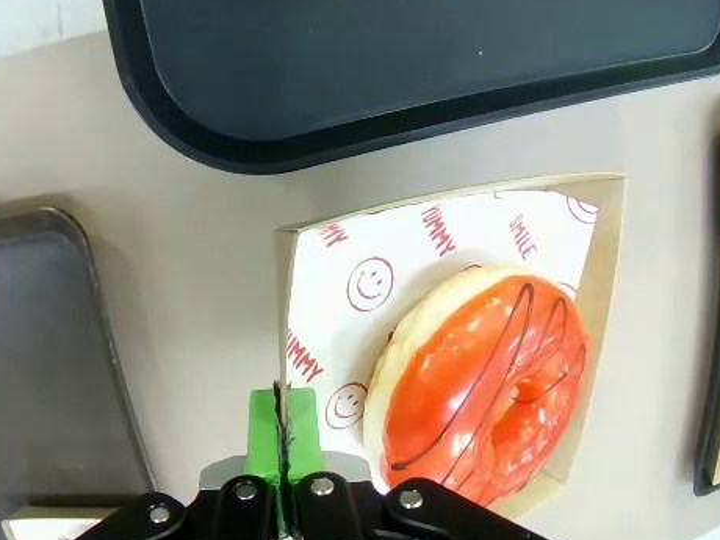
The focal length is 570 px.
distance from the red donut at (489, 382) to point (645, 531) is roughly 519 mm
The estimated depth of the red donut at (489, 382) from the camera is 169 mm.
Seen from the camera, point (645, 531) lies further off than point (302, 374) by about 372 mm.
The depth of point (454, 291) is 165 mm.
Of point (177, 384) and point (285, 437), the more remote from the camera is point (177, 384).
